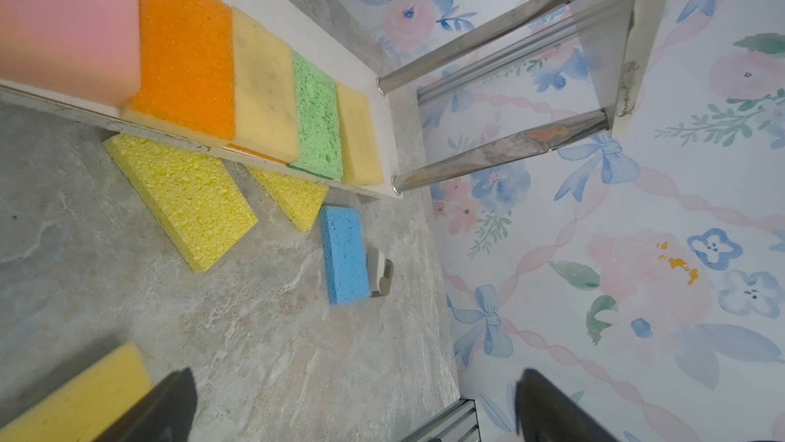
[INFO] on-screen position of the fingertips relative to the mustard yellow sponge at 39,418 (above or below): Above.
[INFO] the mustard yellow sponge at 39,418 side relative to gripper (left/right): Left.
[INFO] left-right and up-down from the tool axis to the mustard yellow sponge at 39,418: Left 17 cm; down 10 cm.
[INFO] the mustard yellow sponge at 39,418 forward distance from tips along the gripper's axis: 5 cm.
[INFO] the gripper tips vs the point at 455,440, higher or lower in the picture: Higher.
